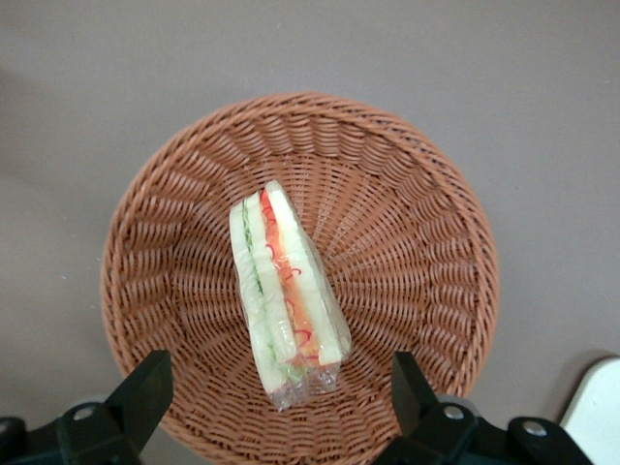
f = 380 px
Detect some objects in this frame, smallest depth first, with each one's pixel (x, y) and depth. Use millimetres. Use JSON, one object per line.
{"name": "wrapped sandwich", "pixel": [299, 334], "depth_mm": 212}
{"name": "brown wicker basket", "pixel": [407, 247], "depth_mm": 310}
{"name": "white plastic object", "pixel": [592, 417], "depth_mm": 339}

